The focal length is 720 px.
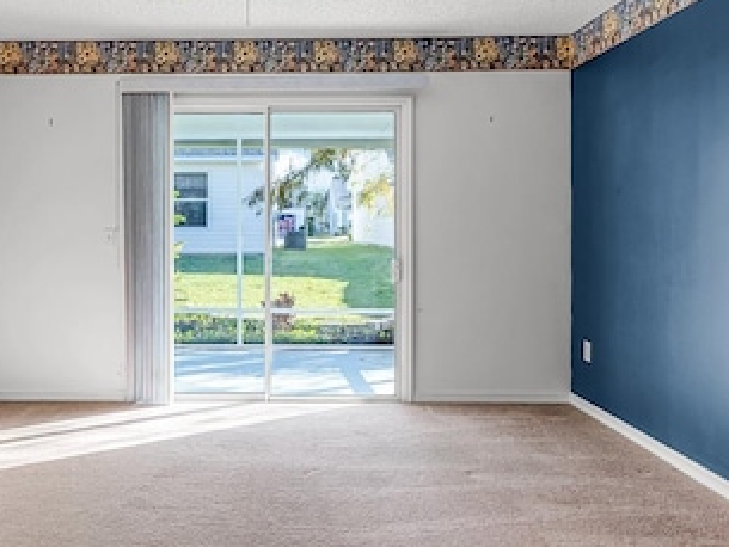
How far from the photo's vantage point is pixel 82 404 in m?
4.60

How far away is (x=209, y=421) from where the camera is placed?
171 inches

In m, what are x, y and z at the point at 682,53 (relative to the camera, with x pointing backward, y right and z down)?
(-3.64, 1.51, -1.07)

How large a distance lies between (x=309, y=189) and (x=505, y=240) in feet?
4.46

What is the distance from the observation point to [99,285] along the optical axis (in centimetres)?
465

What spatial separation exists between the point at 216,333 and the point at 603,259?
319 centimetres

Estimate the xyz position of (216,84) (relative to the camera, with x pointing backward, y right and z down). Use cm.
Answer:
(-461, -99, -126)

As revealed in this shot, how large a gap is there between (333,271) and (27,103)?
2417 mm

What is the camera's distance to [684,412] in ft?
12.1

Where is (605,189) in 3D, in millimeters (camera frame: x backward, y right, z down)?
(-4459, 1401, -507)

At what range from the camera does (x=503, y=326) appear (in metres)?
4.96

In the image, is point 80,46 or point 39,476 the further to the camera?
point 80,46

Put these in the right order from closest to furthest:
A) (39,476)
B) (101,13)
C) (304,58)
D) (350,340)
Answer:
(39,476) < (101,13) < (304,58) < (350,340)

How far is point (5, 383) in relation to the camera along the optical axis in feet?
15.2

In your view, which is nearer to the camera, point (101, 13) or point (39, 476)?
point (39, 476)

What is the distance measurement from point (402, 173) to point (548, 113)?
104cm

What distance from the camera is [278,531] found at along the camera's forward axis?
2.79 metres

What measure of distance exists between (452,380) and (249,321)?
197cm

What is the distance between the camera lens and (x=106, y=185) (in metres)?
4.62

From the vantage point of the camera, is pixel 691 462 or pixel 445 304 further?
pixel 445 304

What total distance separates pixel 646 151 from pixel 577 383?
164 cm

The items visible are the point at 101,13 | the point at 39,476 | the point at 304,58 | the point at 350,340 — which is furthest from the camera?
the point at 350,340

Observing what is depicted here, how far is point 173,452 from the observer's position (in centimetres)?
370
